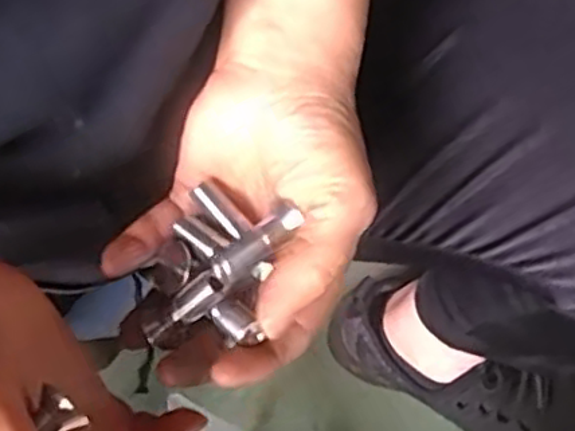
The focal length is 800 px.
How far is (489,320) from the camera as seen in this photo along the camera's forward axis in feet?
1.522

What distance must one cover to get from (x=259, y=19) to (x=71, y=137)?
0.086m

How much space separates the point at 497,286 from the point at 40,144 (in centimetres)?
25.8

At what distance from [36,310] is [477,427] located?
42.9cm

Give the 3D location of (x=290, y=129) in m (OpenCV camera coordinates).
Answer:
(0.001, -0.031, 0.285)

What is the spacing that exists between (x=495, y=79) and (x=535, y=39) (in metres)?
0.025

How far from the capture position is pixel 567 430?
655mm

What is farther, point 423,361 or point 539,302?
point 423,361

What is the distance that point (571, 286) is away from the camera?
1.146ft

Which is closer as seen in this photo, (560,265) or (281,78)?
(281,78)

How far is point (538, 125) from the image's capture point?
13.43 inches

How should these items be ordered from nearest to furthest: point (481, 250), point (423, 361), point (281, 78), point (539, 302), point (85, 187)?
point (281, 78), point (85, 187), point (481, 250), point (539, 302), point (423, 361)

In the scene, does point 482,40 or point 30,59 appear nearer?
point 30,59

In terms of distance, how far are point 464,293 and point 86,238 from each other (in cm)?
23.7

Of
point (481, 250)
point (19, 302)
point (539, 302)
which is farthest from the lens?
point (539, 302)

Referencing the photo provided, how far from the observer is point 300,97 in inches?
11.35

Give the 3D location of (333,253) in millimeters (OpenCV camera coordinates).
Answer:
(16, 13, 269)

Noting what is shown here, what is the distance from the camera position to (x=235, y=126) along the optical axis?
29.7 cm

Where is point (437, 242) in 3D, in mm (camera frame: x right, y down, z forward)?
(73, 13, 391)

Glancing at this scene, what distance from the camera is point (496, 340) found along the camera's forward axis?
0.478 meters

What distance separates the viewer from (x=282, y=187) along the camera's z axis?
0.286 metres

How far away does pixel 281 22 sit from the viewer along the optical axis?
0.976 feet

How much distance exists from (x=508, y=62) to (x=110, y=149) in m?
0.175
